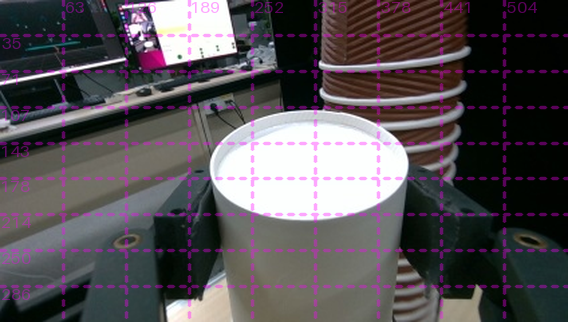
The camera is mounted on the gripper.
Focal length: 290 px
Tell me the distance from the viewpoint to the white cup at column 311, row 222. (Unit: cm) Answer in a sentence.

The white cup at column 311, row 222 sits 7 cm from the camera.

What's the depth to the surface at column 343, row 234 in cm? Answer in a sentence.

From the lens, the surface at column 343, row 234 is about 7 cm away.

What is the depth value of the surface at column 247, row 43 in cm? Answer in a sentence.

The photo places the surface at column 247, row 43 at a depth of 379 cm.

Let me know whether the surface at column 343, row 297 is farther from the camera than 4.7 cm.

yep

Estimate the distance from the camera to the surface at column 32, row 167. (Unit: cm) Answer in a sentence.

The surface at column 32, row 167 is at a depth of 110 cm.

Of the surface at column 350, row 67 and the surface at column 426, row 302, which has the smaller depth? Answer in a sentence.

In the comparison between the surface at column 350, row 67 and the surface at column 426, row 302, the closer to the camera is the surface at column 350, row 67.

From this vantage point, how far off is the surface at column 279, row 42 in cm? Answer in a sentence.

In this image, the depth of the surface at column 279, row 42 is roughly 118 cm.

